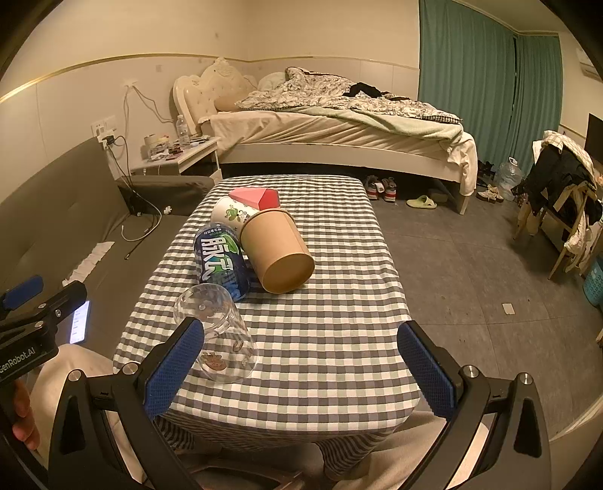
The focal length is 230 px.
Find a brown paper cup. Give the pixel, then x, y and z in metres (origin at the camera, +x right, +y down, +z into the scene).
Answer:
(277, 250), at (-0.029, -0.003, 0.274)

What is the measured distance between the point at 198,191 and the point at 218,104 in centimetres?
119.3

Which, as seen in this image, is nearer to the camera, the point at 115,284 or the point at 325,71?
the point at 115,284

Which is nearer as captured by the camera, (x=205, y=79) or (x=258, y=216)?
(x=258, y=216)

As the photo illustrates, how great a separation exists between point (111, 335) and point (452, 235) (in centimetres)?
172.5

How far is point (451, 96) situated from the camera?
197.6 cm

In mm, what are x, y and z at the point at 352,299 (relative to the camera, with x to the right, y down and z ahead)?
(68, 62, 302)

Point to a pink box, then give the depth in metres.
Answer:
(256, 198), 0.407 metres

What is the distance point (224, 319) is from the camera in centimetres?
18.2

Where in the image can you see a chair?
[572,247]

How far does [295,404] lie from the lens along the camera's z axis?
0.200 meters

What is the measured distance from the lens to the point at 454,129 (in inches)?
42.79

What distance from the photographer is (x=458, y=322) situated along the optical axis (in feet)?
2.609

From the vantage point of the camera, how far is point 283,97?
1373 millimetres

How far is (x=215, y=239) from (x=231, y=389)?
193mm

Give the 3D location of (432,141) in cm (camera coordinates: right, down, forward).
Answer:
(83.6, -71.3, 119.1)

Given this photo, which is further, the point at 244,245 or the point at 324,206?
the point at 324,206

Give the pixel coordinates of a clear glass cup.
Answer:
(217, 333)

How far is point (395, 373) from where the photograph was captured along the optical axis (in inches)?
8.62

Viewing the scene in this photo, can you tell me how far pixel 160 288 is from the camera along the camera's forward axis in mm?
315

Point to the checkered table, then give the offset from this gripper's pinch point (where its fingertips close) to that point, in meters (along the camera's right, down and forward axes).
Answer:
[339,301], offset (0.049, 0.028, 0.172)

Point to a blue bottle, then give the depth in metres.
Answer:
(220,260), 0.270 metres

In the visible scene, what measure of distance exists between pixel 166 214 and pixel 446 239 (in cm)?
150.9
